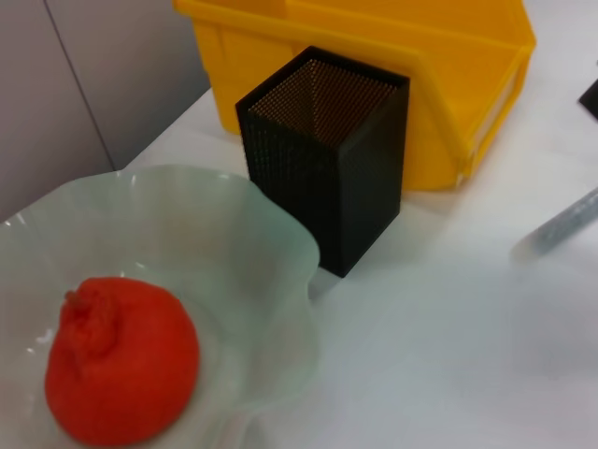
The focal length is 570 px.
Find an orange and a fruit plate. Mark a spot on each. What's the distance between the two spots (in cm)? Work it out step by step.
Orange: at (122, 374), depth ~ 27.3 cm
Fruit plate: at (239, 238), depth ~ 35.1 cm
Difference across the image ~ 7.9 cm
Depth difference = 35.1 - 27.3 = 7.8 cm
Total distance = sqrt(difference across the image**2 + depth difference**2) = sqrt(7.9**2 + 7.8**2) = 11.1 cm
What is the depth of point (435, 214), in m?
0.396
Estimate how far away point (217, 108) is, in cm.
46.1
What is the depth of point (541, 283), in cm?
34.8
